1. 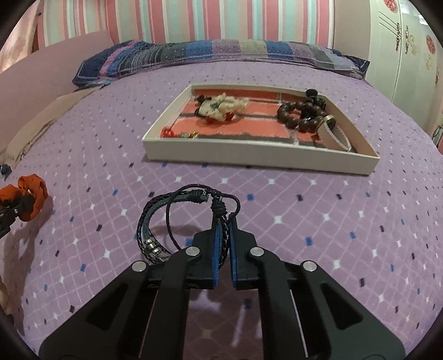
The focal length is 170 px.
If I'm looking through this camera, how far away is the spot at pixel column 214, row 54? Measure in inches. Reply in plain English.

32.0 inches, roughly.

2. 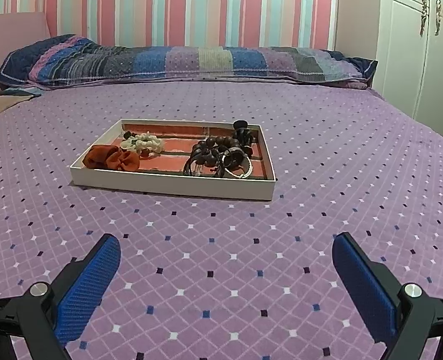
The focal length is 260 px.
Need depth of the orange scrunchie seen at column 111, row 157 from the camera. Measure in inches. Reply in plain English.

It's about 14.7 inches away.

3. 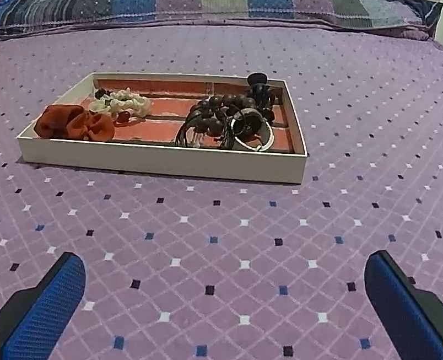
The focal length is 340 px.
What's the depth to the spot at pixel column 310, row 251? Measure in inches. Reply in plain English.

About 10.6 inches from the camera.

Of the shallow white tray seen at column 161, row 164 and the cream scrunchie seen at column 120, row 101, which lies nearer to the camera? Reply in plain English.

The shallow white tray is closer to the camera.

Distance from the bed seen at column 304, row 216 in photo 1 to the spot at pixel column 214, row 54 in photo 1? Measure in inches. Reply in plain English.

Estimated: 39.8 inches.

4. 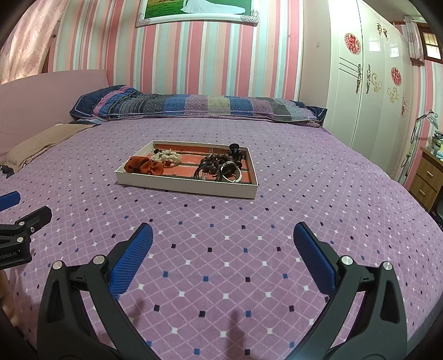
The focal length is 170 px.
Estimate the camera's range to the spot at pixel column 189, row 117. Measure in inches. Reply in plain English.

Looks like 44.5 inches.

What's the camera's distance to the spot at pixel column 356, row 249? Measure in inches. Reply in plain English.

Approximately 8.4 inches.

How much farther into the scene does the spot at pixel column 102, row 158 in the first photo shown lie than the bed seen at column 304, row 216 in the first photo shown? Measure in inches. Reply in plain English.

3.3 inches, approximately.

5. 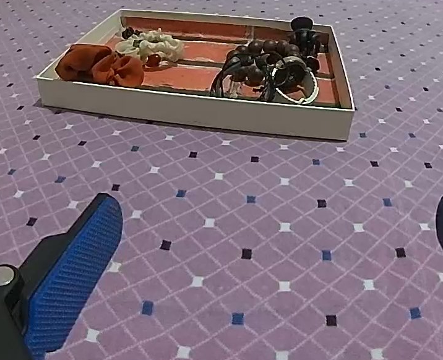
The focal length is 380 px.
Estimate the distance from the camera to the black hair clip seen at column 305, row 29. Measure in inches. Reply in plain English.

Close to 19.4 inches.

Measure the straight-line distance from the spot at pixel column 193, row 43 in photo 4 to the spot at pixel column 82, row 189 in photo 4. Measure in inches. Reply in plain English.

Roughly 70.6 inches in a straight line.

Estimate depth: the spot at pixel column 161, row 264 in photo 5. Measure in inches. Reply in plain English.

9.7 inches or so.

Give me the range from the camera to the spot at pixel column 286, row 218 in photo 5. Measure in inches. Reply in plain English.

About 10.9 inches.

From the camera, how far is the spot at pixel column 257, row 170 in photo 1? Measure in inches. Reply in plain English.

7.8 inches from the camera.

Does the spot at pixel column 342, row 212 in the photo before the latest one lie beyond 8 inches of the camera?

Yes.

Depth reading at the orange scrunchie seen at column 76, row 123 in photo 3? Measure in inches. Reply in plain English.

Its depth is about 13.7 inches.

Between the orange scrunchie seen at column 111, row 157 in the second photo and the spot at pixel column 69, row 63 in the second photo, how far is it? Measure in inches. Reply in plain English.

47.8 inches

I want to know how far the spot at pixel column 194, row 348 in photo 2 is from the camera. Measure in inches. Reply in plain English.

It's roughly 7.4 inches from the lens.

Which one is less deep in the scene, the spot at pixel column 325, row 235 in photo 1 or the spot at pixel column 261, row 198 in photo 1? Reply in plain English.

Should be the spot at pixel column 325, row 235 in photo 1.

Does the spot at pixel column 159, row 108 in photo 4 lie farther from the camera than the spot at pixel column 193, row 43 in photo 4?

No.

